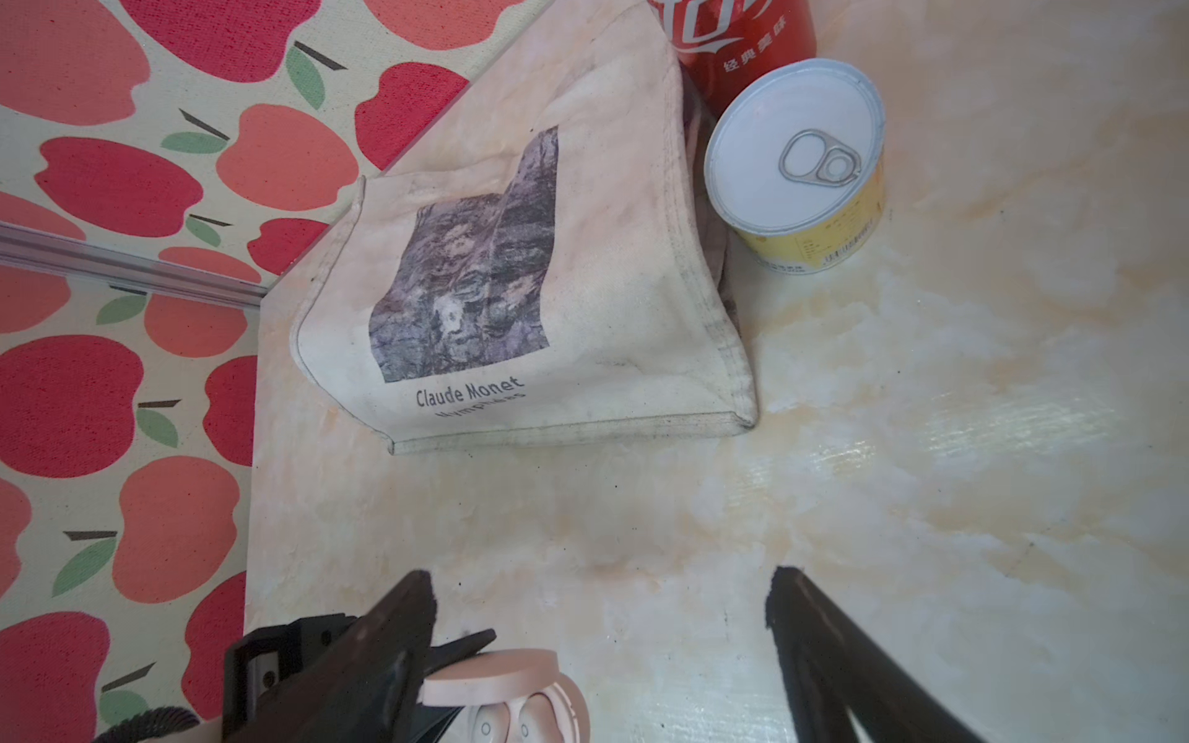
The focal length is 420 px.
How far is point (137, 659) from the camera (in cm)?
55.1
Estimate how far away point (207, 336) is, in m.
0.72
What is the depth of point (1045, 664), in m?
0.17
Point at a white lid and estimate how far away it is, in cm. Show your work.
Location: (811, 99)
Edge pixels: (742, 93), (847, 202)
Apparent span = √((847 − 742)² + (202 − 93)²) = 151 px
Real span ≈ 7.0 cm
Distance from the camera = focal length × real span ÷ apparent span = 420 × 7.0 ÷ 151 = 19.5 cm
